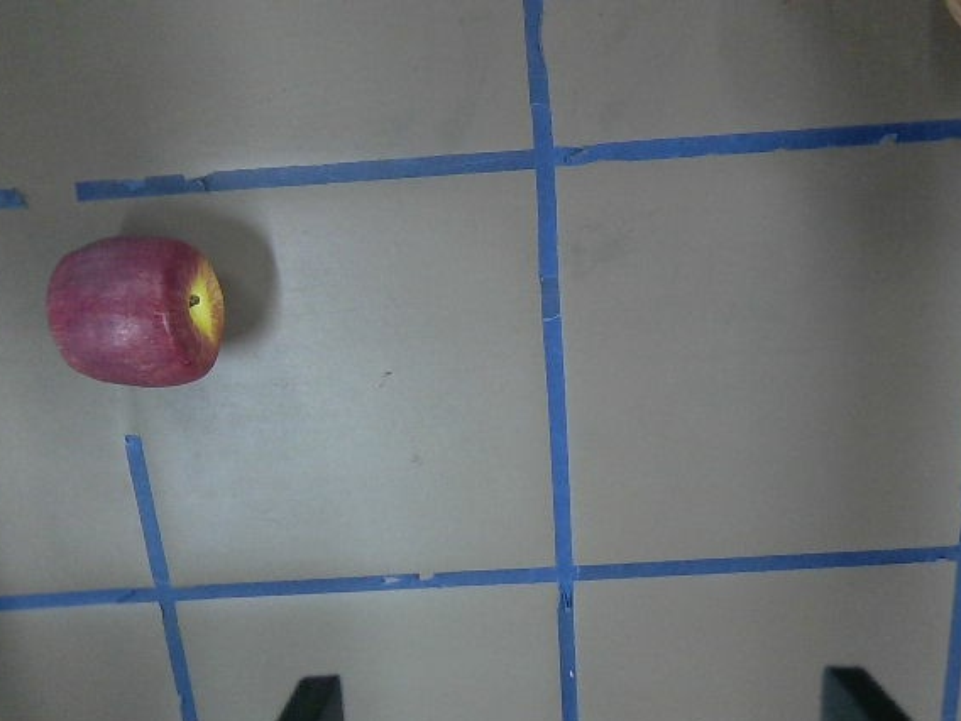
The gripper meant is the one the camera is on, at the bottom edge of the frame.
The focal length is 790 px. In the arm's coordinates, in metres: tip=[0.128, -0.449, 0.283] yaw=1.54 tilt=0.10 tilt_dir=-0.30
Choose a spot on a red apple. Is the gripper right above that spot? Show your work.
Red apple: at (134, 303)
Spot straight below the gripper: (554, 404)
Offset right in the image: about -0.197 m
Offset up in the image: about 0.066 m
Image right, in the arm's axes = (cos(yaw), sin(yaw)) = (cos(1.54), sin(1.54)) = (0.031, 1.000)
Image up, in the arm's axes = (-sin(yaw), cos(yaw)) = (-1.000, 0.031)
Move = offset right * image right + offset up * image up = -0.197 * (0.031, 1.000) + 0.066 * (-1.000, 0.031) = (-0.072, -0.195) m
New position = tip + move = (0.128, -0.449) + (-0.072, -0.195) = (0.056, -0.644) m
Distance to move = sqrt((-0.072)^2 + (-0.195)^2) = 0.208 m
Lined up (within 0.02 m)? 0.208 >= 0.02, so no
